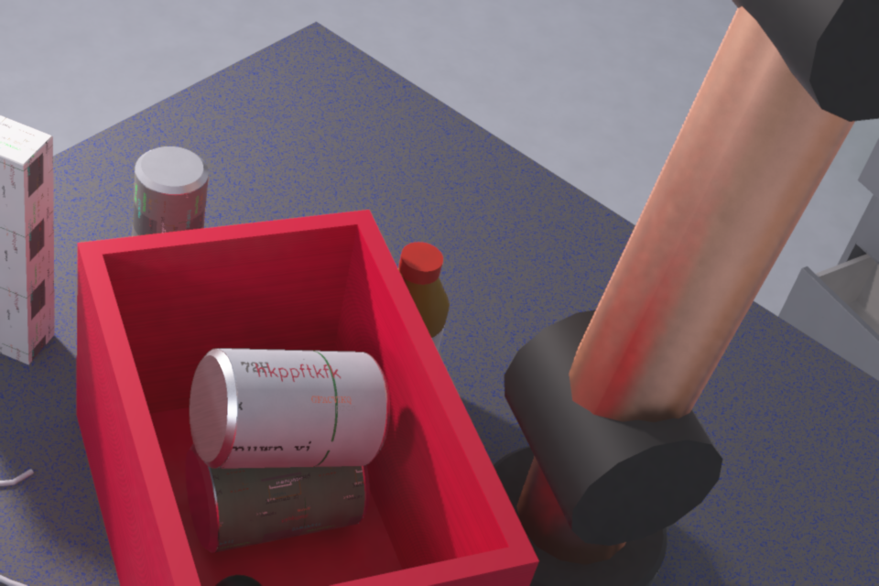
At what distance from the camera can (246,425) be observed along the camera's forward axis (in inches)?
34.10

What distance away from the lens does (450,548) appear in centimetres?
90.3

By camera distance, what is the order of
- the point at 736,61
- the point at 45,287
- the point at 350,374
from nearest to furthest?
the point at 736,61 → the point at 350,374 → the point at 45,287

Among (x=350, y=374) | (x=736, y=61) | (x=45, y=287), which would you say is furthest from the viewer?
(x=45, y=287)

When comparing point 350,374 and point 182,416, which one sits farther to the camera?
point 182,416

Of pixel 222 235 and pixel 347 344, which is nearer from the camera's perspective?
pixel 222 235

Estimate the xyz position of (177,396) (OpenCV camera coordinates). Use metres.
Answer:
(-0.191, 0.076, 1.049)

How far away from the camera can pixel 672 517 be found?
94.4cm

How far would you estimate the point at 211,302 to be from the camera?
991 millimetres

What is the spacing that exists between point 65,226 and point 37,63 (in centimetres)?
164.5

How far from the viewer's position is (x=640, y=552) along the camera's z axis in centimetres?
100.1

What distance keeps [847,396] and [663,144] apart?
68.32 inches

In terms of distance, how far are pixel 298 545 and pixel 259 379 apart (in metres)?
0.169

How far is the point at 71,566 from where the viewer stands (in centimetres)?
95.2

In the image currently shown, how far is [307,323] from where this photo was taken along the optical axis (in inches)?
41.04

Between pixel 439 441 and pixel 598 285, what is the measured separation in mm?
387

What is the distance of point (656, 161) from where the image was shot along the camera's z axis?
284.4cm

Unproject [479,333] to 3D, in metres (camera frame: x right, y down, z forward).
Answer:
(0.032, 0.033, 1.175)

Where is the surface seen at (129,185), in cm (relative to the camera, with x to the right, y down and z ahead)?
(-26.4, -9.2, 122.7)

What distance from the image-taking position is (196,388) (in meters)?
0.912

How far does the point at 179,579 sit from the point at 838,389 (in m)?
0.650

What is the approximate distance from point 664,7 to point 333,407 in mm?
2539
